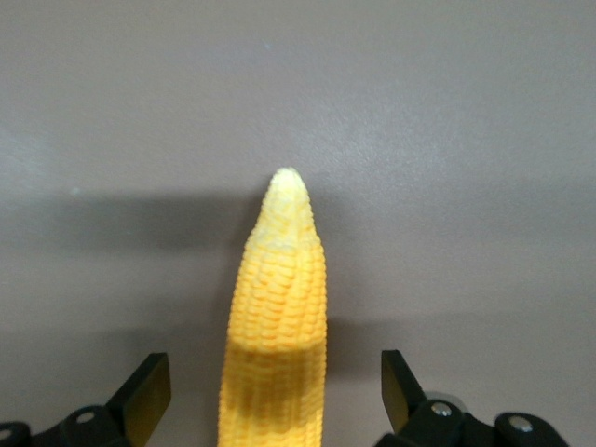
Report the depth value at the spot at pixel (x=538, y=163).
approximately 17.5 centimeters

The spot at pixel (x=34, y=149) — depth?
approximately 16.7 centimeters

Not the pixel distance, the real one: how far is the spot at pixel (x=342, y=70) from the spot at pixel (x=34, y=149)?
approximately 14.8 centimeters

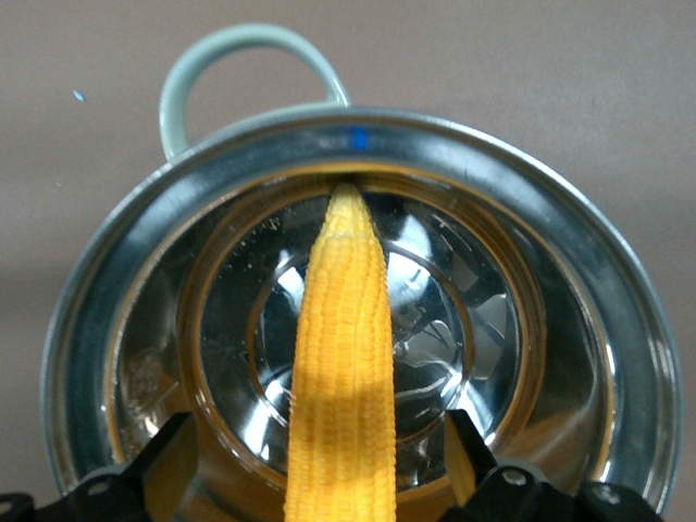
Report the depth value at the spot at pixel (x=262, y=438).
approximately 23.3 centimeters

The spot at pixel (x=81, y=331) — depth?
approximately 15.4 centimeters

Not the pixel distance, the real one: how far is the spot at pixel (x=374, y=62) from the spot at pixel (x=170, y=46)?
approximately 12.7 centimeters

